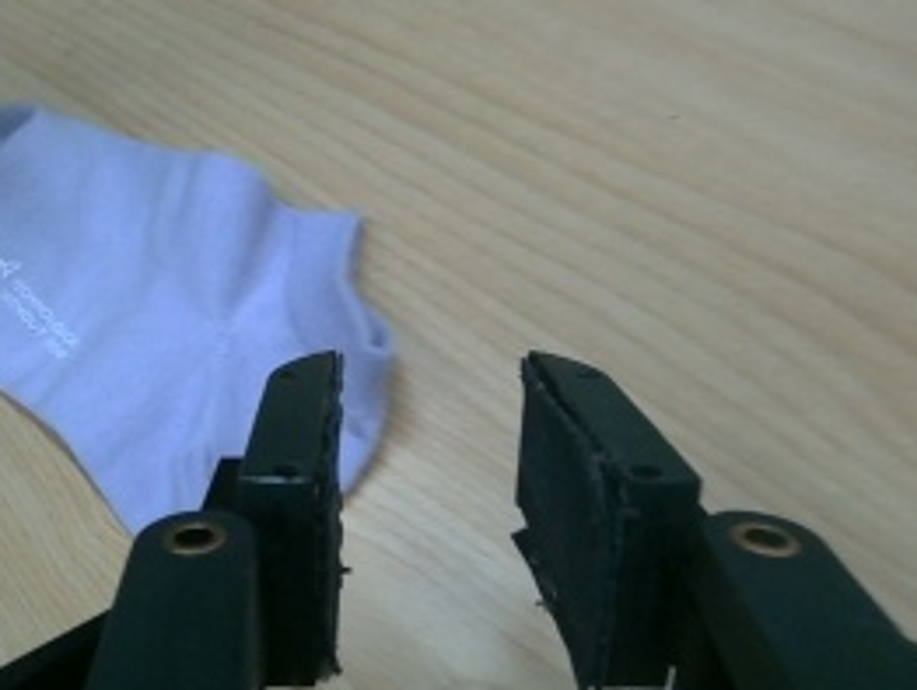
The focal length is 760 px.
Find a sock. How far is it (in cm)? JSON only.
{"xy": [103, 257], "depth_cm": 19.5}
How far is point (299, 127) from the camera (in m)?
0.227
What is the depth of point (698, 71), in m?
0.213
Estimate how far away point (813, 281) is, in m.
0.169
